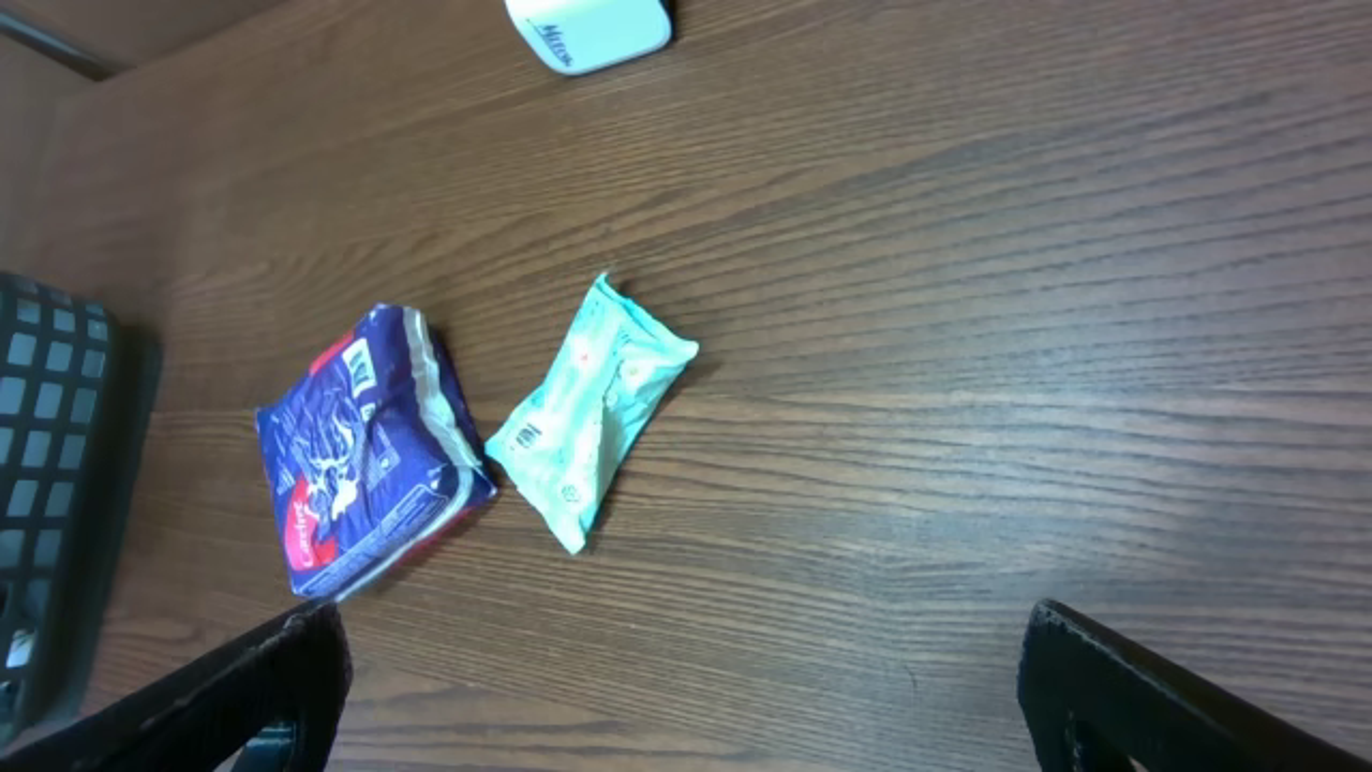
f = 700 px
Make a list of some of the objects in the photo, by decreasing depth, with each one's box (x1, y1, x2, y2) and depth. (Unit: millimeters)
- dark green plastic basket: [0, 274, 156, 742]; 523 mm
- purple snack package: [257, 305, 495, 598]; 377 mm
- light blue packet: [487, 274, 699, 553]; 362 mm

